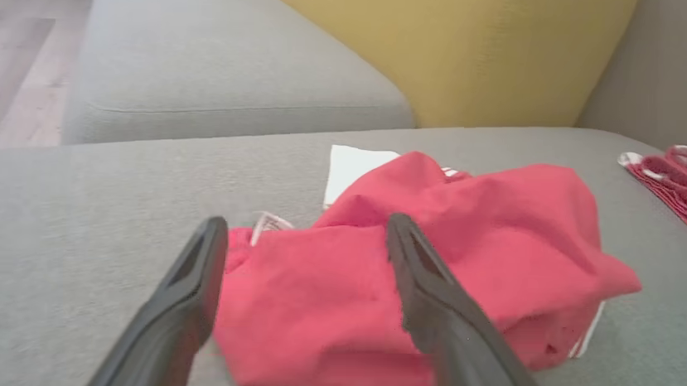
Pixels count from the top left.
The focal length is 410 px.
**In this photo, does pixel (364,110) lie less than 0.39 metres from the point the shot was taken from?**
no

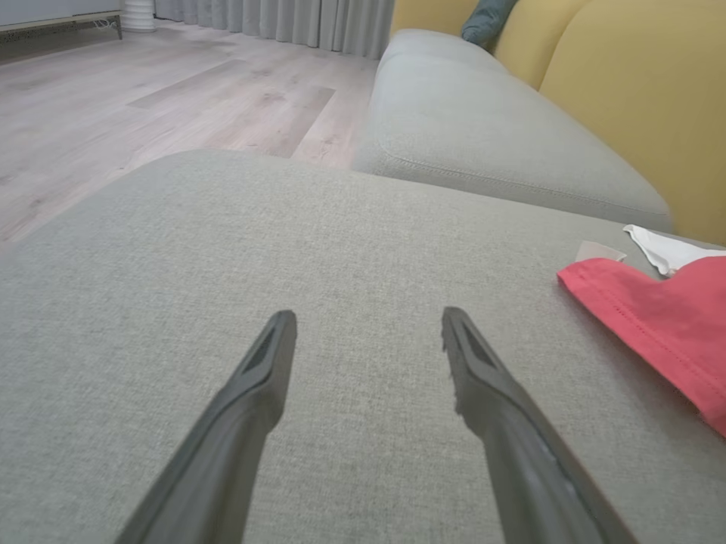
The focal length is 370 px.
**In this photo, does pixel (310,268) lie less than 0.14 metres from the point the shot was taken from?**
no

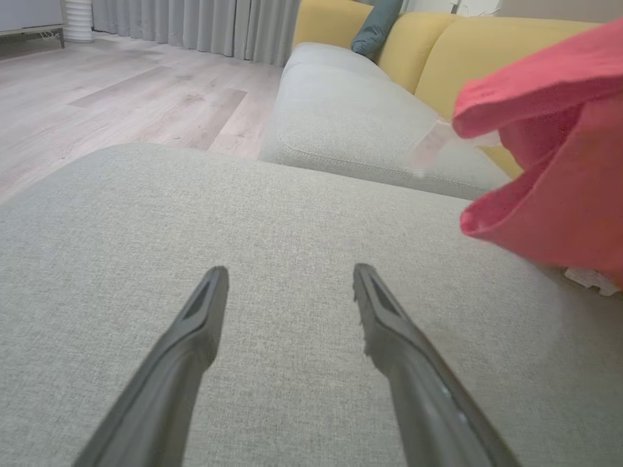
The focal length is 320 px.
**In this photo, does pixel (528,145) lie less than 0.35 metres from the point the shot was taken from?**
yes

